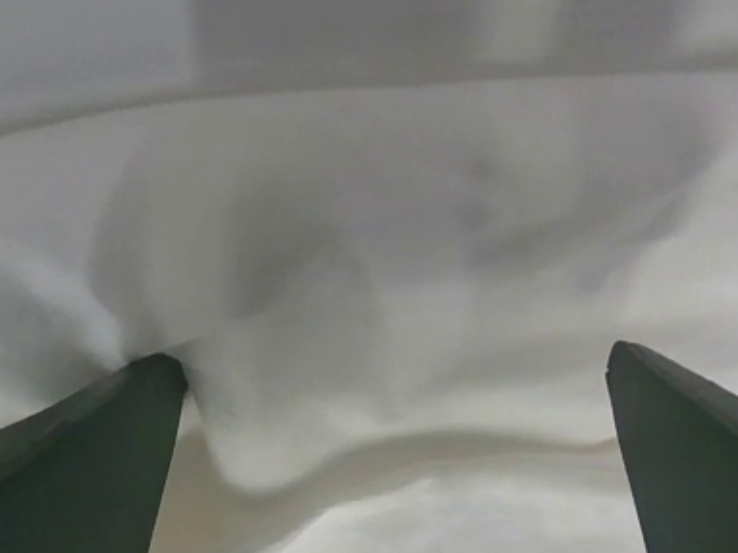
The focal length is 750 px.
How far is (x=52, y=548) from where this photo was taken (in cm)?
9.8

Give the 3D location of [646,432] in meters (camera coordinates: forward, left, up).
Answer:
(0.127, -0.048, -0.027)

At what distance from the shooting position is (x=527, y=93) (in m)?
0.121

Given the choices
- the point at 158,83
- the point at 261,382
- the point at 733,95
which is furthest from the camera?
the point at 261,382

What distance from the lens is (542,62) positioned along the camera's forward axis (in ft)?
0.389

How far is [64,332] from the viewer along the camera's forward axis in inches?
5.28

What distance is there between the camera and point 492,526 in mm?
195

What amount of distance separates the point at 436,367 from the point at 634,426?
0.139 ft

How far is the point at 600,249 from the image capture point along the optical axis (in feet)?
0.478

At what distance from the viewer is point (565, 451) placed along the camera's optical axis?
0.603 feet

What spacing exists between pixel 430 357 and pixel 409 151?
0.049 meters

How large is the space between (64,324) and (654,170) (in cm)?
10.9

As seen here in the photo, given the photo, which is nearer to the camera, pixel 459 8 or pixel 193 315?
pixel 459 8

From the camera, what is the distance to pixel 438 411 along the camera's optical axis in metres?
0.167

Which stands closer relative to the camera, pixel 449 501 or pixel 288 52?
pixel 288 52

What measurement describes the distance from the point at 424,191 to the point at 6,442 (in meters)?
0.076

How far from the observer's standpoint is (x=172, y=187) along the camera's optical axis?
0.122 metres

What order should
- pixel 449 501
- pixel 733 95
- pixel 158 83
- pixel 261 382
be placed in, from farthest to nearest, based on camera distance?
pixel 449 501, pixel 261 382, pixel 733 95, pixel 158 83

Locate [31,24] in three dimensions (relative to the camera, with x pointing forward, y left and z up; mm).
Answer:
(99, 44, 33)

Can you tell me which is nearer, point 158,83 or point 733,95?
point 158,83

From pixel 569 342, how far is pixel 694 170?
4.5 centimetres

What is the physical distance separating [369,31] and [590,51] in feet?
0.123

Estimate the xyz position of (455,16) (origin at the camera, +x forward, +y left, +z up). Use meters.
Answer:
(0.111, -0.013, 0.039)
